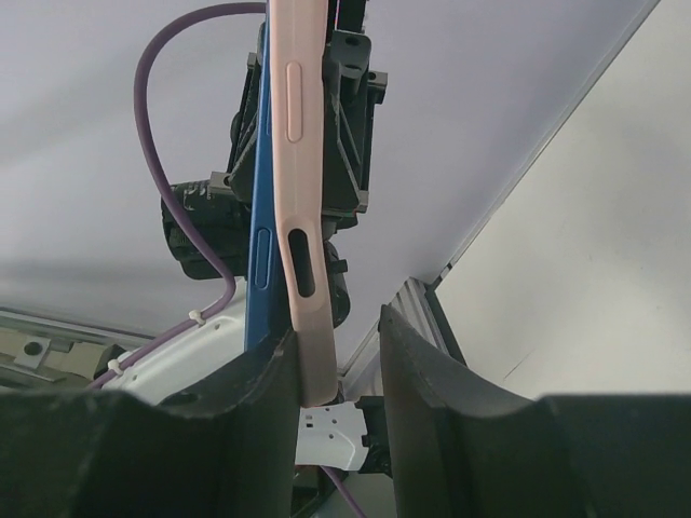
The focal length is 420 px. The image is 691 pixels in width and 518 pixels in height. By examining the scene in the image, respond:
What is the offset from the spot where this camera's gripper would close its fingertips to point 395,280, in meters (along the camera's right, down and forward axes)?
(0.096, 0.026, 0.638)

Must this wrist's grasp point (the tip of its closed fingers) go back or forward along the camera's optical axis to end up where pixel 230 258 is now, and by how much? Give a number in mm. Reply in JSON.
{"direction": "forward", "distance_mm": 139}

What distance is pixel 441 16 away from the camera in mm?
514

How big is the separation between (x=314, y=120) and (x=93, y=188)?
1.944 ft

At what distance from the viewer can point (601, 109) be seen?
0.488 meters

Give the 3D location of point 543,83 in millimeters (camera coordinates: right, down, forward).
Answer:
(277, -240, 584)

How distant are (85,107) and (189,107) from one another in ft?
0.408

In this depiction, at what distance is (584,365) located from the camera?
0.419m

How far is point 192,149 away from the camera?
57.0 cm

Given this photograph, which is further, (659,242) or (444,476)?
(659,242)

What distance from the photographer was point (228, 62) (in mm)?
508

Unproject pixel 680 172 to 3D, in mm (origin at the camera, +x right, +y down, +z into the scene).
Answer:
(313, -77, 388)

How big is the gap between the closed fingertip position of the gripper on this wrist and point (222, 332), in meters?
0.200

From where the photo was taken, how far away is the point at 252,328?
134mm

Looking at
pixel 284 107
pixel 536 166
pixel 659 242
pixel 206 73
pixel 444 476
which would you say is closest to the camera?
pixel 444 476

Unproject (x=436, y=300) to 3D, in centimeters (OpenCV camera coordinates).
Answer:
(15.3, 7.4, 70.4)

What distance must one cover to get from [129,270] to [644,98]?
738mm

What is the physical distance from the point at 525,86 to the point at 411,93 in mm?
164

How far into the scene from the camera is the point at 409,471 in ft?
0.298

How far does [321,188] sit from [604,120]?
1.629 ft

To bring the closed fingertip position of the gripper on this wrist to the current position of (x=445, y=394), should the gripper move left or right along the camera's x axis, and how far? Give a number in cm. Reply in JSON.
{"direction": "right", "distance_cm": 1.9}

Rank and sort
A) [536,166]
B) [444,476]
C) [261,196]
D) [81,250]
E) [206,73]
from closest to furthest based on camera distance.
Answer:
[444,476]
[261,196]
[206,73]
[536,166]
[81,250]

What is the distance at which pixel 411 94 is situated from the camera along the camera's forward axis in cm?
56.9

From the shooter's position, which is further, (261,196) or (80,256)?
(80,256)

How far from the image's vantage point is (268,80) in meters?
0.119

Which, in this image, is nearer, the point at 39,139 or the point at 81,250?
the point at 39,139

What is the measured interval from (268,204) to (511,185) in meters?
0.559
